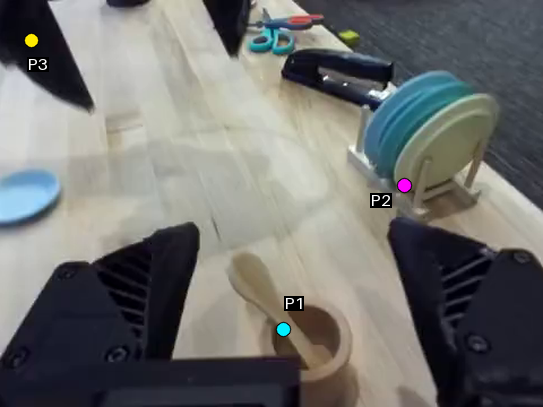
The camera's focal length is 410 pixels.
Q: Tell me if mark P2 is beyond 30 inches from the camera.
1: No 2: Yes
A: 1
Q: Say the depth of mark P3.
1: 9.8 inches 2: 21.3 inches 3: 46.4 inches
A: 1
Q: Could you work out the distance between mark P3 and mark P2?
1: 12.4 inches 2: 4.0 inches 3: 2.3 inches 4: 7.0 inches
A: 1
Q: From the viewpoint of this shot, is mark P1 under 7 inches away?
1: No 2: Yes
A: 1
